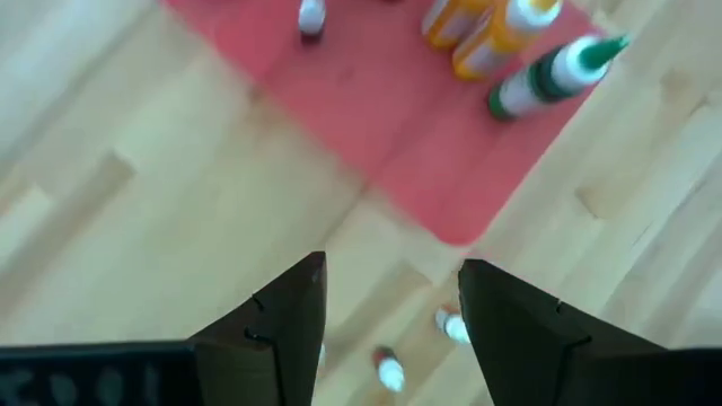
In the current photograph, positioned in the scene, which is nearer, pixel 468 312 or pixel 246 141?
pixel 468 312

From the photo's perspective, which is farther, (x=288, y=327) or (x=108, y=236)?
(x=108, y=236)

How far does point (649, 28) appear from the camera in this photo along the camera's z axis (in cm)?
35.7

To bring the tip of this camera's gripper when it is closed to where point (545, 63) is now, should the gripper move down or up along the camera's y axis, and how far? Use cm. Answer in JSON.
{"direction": "up", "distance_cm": 11.4}

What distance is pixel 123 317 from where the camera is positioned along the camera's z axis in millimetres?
275

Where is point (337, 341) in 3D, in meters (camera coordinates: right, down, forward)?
(-0.021, 0.110, 0.299)

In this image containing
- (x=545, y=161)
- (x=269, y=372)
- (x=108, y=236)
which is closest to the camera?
(x=269, y=372)

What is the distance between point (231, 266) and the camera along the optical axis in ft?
0.94

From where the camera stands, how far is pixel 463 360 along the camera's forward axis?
322 mm

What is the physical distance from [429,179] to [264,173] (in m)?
0.14

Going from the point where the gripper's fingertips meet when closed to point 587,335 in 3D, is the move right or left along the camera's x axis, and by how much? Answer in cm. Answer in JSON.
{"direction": "right", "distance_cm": 2.8}

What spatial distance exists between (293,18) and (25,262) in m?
0.27

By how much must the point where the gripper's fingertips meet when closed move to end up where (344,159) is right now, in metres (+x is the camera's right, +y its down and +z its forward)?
(-0.026, -0.058, 0.194)

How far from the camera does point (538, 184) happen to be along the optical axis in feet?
1.09

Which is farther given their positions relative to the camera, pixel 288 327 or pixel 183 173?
pixel 183 173

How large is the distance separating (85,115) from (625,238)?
0.48 m

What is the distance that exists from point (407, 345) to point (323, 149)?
18.0 centimetres

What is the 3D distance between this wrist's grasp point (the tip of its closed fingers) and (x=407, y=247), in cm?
20.0

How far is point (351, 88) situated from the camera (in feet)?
0.99

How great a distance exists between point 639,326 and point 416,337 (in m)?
0.22

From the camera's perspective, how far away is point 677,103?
36.0 centimetres

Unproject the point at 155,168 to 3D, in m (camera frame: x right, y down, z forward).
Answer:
(-0.161, -0.030, 0.280)

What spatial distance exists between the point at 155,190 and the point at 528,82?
0.29m

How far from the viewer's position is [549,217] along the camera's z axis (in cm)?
33.5

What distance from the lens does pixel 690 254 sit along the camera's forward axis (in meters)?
0.36

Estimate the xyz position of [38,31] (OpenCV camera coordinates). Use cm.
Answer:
(-24.1, -13.1, 26.8)

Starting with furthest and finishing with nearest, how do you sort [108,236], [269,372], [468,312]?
[108,236], [468,312], [269,372]
